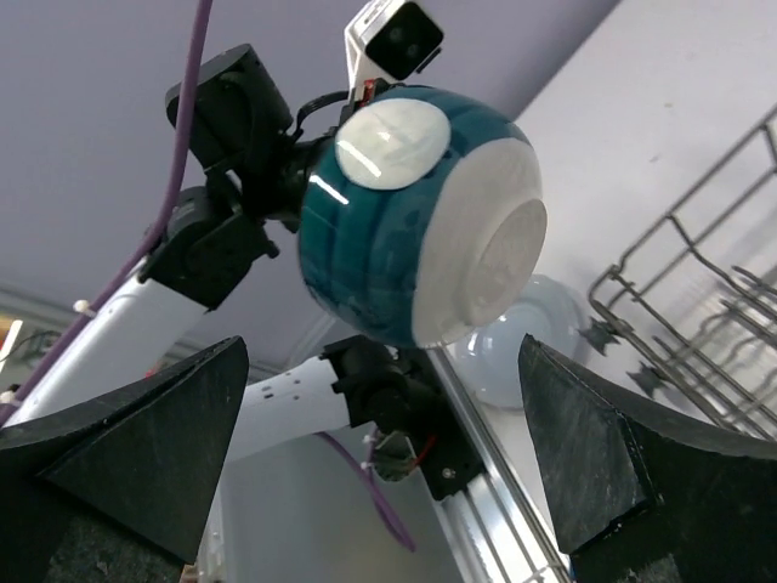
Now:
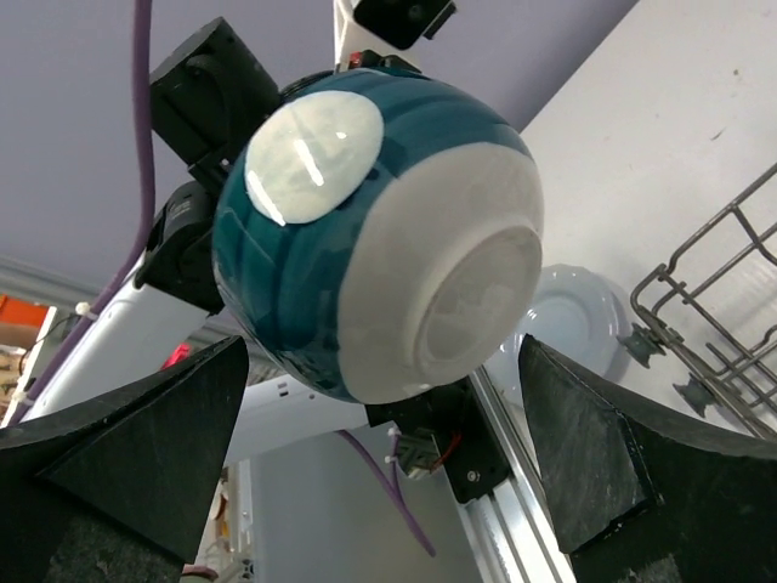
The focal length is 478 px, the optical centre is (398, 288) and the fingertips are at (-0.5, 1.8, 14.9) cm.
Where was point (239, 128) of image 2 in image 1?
[260, 136]
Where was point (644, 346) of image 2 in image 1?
[601, 337]
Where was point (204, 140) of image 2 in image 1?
[221, 146]
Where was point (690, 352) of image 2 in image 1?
[640, 341]
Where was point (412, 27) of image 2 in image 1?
[408, 63]
